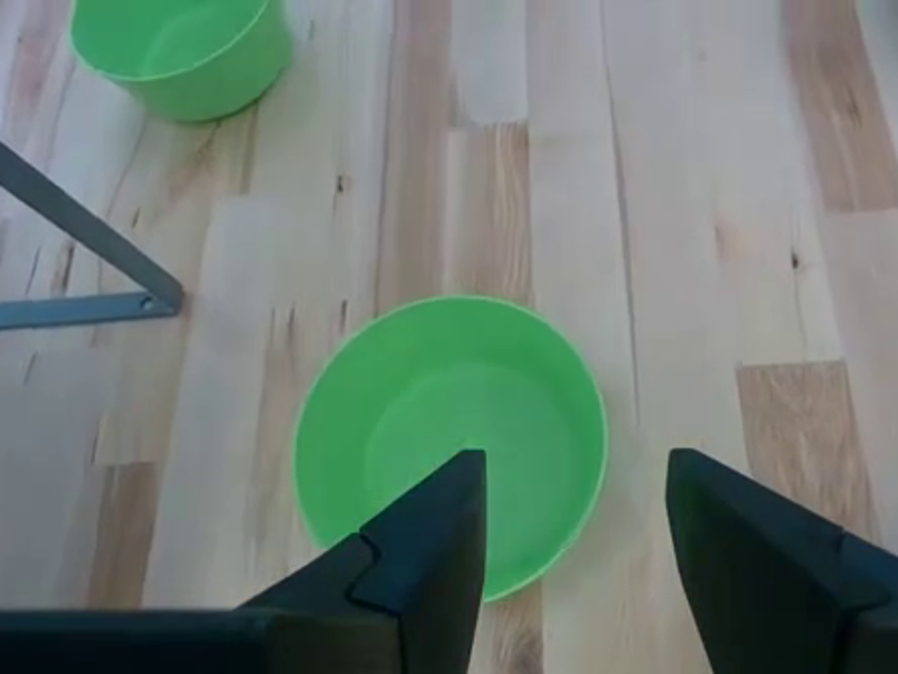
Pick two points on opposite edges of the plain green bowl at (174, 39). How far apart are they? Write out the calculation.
Physical size ≈ 10.6 cm
Edge pixels: (83, 60), (287, 60)
Apparent size = 287 - 83 = 204 px
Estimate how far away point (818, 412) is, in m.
0.27
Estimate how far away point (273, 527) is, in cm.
28.7
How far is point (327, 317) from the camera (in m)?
0.32
